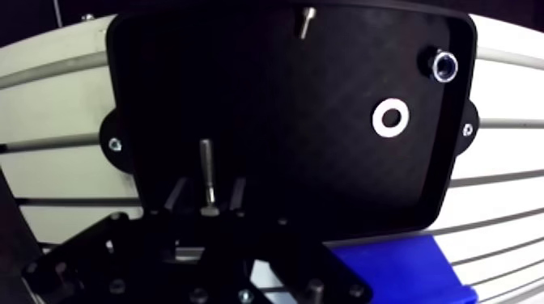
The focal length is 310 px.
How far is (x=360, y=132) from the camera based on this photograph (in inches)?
6.95

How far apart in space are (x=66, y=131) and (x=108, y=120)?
4.1cm

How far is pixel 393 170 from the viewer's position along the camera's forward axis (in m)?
0.190

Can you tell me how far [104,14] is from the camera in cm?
14.1

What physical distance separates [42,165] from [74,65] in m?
0.082

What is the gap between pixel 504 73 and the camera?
0.534ft

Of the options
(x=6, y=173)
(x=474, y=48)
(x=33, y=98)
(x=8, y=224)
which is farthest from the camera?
(x=8, y=224)

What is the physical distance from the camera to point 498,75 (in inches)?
6.45

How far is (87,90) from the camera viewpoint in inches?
6.33

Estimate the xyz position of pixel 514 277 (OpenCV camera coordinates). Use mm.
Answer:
(321, 154, 289)

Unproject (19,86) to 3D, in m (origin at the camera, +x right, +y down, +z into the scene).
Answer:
(-0.168, -0.049, 0.154)

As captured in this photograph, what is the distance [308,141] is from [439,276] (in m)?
0.136

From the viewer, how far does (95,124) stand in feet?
0.563

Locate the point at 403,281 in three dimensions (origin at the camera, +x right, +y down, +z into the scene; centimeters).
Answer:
(9.3, 8.4, 18.8)

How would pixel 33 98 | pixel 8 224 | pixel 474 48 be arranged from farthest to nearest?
pixel 8 224 > pixel 33 98 > pixel 474 48

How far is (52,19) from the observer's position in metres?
0.137

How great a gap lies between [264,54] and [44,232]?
23.4 centimetres

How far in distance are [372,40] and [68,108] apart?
7.31 inches

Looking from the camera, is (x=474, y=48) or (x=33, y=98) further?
(x=33, y=98)

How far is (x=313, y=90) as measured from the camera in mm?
164

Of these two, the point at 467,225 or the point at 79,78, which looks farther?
the point at 467,225

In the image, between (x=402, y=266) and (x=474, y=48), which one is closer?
(x=474, y=48)

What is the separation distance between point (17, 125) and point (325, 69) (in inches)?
8.31
